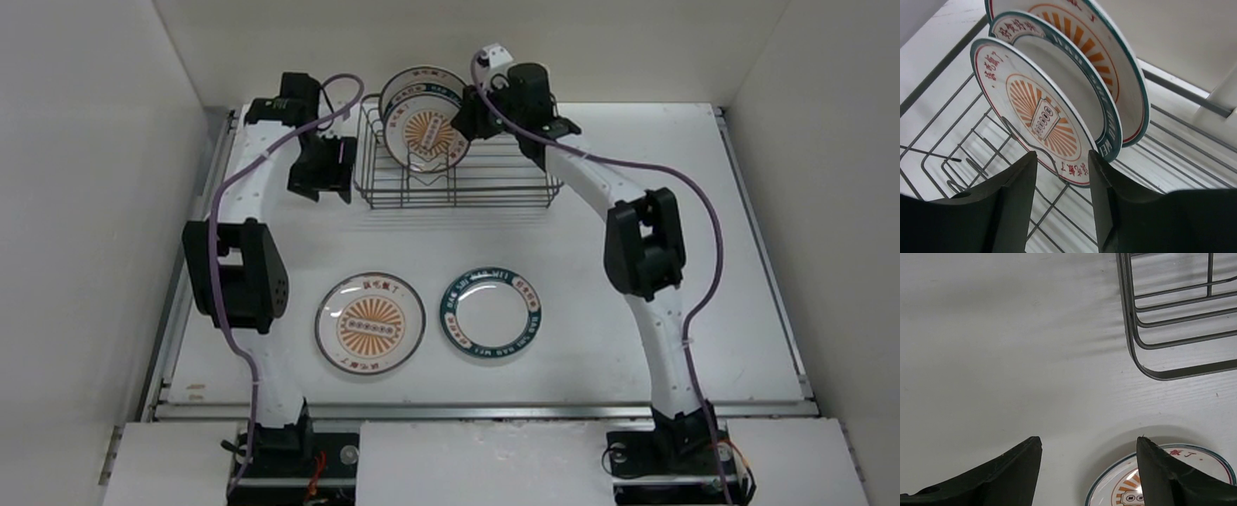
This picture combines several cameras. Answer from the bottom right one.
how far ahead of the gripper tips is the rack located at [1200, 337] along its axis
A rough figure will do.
Approx. 0.13m.
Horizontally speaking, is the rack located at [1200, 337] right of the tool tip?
yes
